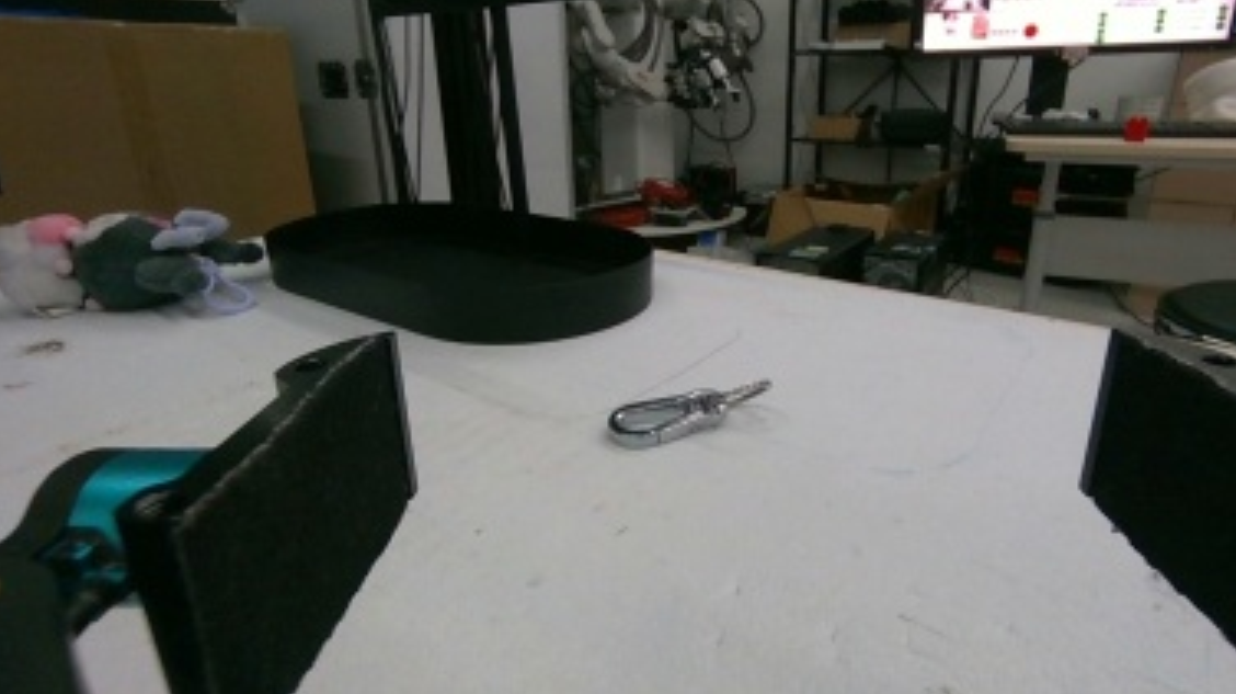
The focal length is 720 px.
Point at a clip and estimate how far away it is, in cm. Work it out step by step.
Position in the image: (682, 412)
Opposite edges: (608, 431), (744, 404)
Span in pixels = sqrt((744 - 608)**2 + (431 - 404)**2) = 139 px
Actual span ~ 5.6 cm
Depth = focal length * actual span / span in pixels = 720 * 5.6 / 139 = 29.0 cm
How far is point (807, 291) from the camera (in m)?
0.449
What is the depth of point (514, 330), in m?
0.369
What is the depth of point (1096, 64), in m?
2.498
